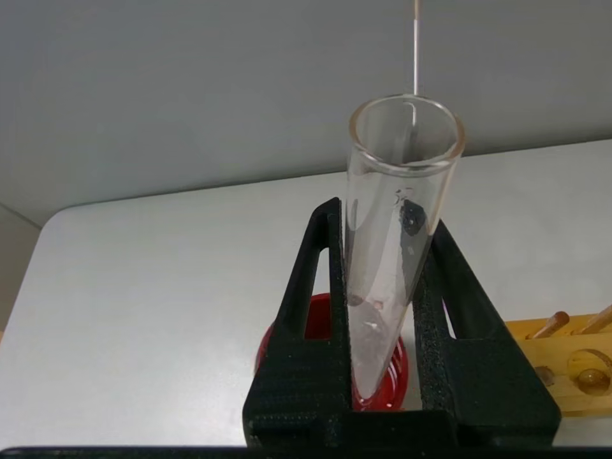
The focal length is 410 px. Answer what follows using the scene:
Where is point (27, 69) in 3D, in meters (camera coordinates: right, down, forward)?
(-0.193, -0.112, 0.299)

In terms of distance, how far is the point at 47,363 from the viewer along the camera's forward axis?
0.363 meters

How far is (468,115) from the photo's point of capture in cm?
33.3

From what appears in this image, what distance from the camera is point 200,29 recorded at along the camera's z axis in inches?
10.68

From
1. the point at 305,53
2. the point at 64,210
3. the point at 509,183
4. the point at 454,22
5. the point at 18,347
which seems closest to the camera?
the point at 454,22

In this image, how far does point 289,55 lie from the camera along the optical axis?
0.945ft

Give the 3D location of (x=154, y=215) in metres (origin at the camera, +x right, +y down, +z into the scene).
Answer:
(-0.148, -0.014, 0.418)

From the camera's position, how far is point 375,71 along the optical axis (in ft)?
0.980

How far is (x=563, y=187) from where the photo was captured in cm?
33.0

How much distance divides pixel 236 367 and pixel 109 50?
0.800 feet

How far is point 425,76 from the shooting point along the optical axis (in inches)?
11.85

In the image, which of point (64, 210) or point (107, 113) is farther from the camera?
point (64, 210)

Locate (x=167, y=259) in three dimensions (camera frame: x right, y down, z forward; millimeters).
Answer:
(-125, 28, 388)

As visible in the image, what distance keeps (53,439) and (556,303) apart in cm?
39.4

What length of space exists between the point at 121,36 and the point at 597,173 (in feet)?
1.246

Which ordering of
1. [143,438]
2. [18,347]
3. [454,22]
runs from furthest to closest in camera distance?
[18,347] → [143,438] → [454,22]

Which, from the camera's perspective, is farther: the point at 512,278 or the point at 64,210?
the point at 64,210

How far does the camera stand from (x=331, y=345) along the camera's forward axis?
0.080m

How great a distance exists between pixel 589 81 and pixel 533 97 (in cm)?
4.1

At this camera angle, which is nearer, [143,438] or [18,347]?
[143,438]

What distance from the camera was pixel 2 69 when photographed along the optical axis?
0.300m

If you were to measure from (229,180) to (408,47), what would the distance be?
0.690ft

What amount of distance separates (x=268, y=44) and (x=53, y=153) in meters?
0.227
